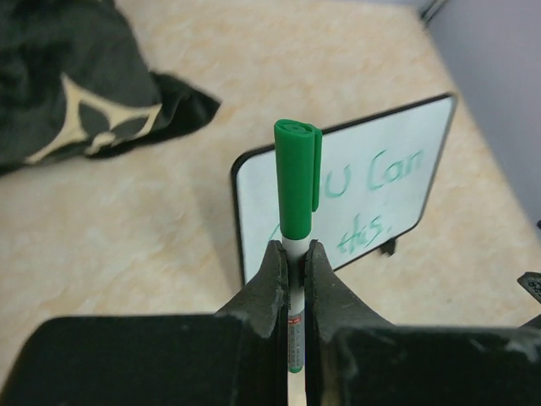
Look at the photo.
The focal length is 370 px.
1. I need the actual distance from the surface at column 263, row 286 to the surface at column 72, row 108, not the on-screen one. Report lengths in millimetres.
Estimated: 339 mm.
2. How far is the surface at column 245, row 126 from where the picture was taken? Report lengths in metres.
Close to 0.546 m.
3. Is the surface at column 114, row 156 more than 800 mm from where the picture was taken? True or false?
false
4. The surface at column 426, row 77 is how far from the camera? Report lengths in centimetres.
About 74.5 cm.
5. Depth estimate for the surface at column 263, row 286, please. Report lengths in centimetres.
It's 9.9 cm away.
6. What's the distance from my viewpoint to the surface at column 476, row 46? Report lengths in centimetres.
Somewhere near 78.3 cm.
